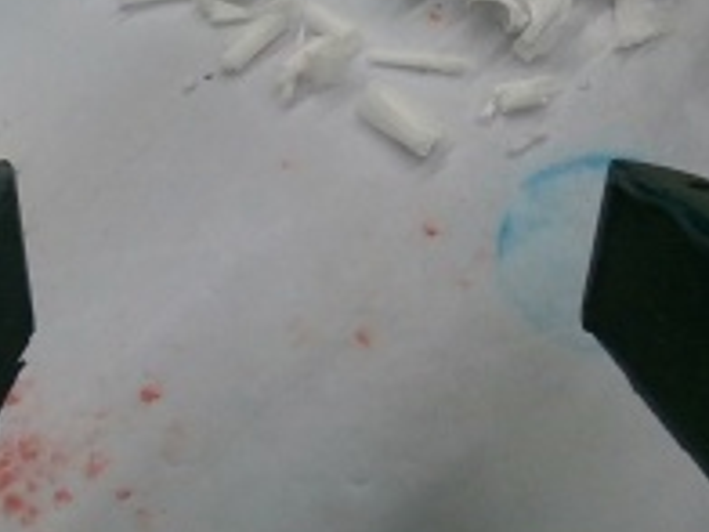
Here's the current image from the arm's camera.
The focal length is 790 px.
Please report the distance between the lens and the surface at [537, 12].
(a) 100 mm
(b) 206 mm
b
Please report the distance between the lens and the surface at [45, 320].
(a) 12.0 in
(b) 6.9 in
b
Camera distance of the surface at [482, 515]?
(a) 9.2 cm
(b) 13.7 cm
b
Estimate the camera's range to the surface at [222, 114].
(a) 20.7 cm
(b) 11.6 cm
a
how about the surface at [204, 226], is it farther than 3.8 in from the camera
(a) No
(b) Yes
b
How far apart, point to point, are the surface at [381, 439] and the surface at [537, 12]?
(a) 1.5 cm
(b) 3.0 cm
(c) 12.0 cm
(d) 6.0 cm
c
